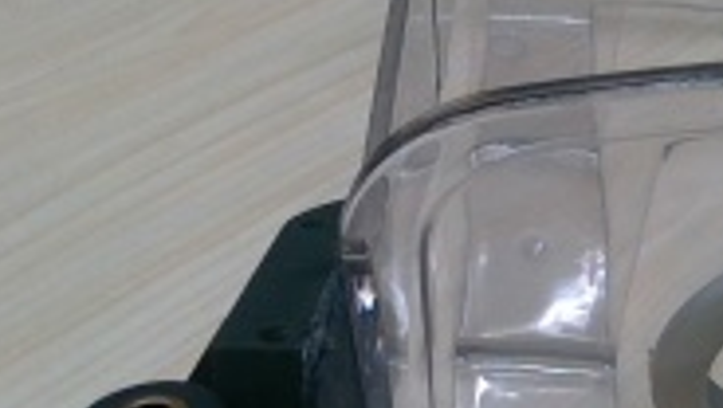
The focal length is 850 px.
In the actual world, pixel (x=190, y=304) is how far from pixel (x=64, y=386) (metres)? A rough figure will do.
~0.04 metres
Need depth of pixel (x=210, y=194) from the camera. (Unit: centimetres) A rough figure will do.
That's 27 centimetres.
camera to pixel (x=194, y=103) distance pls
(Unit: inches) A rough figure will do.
Its depth is about 12 inches.
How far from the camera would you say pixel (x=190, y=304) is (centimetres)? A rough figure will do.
24 centimetres or so.
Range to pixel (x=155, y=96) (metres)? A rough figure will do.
It's 0.31 metres away.
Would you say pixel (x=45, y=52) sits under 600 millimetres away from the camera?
Yes.
